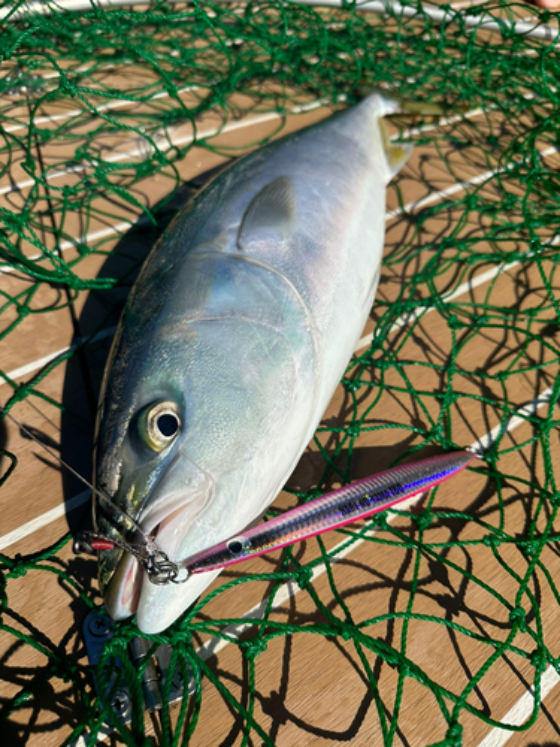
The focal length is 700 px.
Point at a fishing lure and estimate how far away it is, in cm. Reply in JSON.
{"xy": [297, 517], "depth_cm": 32.7}
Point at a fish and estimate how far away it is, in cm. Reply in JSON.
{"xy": [238, 345], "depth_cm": 34.9}
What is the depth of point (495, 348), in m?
0.48
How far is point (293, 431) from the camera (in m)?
0.35
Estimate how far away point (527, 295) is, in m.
0.52
